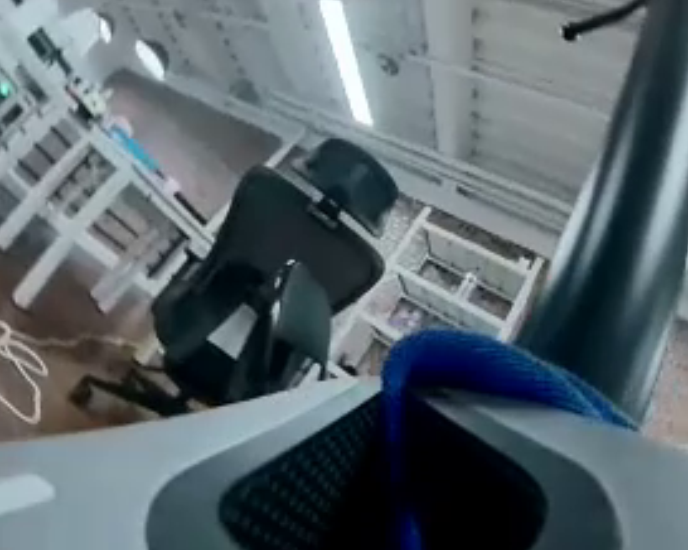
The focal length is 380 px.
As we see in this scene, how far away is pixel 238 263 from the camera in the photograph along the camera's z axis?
1.184 metres

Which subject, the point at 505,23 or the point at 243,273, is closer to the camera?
the point at 243,273

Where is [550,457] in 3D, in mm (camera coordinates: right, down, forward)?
(45, 44, 78)

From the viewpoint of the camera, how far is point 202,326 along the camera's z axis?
1.149 m

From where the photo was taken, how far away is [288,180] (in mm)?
1085

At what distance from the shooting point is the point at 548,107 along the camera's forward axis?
243.1 centimetres

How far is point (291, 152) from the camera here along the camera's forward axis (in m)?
4.399

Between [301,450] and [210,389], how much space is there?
1203 millimetres

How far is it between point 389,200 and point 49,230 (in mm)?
2806

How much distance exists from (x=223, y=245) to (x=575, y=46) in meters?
2.387

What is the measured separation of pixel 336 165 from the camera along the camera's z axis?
3.536 ft

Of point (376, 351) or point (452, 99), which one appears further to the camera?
point (376, 351)

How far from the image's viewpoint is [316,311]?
102.0 centimetres

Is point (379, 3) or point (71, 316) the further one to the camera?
point (379, 3)

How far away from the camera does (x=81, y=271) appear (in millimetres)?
2491

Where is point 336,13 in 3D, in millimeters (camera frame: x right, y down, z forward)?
(-96, -1734, 2174)

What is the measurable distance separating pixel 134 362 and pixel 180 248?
237.7 cm

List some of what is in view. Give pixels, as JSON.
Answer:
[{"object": "pole", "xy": [643, 160]}, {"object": "cloth", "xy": [454, 374]}]
